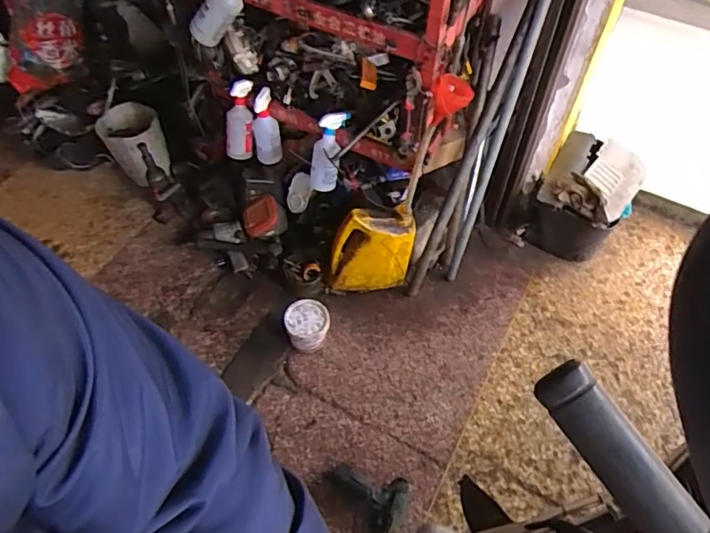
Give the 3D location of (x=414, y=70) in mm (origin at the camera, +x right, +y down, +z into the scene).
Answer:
(128, -419, 1143)

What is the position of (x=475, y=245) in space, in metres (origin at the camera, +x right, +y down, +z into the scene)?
(0.399, -0.068, 1.747)

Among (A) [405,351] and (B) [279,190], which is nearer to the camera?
(A) [405,351]

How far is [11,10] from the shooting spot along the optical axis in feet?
6.414

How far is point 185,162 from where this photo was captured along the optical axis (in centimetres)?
185.9

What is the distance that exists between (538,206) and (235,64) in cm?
96.9

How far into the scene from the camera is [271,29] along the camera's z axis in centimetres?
148.4

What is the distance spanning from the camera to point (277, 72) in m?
1.467

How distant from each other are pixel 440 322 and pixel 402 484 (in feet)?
1.578

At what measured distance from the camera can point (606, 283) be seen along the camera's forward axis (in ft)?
5.639

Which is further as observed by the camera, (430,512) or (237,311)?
(237,311)

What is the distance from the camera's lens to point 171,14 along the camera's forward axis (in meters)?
1.326

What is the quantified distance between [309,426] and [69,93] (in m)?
1.546

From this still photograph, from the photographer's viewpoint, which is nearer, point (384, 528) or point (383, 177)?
point (384, 528)

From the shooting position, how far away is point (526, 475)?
1.363 m

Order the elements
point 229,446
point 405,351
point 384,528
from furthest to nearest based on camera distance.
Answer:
point 405,351, point 384,528, point 229,446

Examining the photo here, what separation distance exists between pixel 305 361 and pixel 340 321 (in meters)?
0.155

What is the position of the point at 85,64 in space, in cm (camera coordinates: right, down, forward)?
(-101.4, -75.9, 208.1)

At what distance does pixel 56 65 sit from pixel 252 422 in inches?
85.27

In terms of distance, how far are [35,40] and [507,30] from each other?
66.96 inches

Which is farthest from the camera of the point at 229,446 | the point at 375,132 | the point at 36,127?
the point at 36,127

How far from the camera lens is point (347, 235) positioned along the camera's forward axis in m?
1.460

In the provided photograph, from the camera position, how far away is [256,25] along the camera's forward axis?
1.540 meters
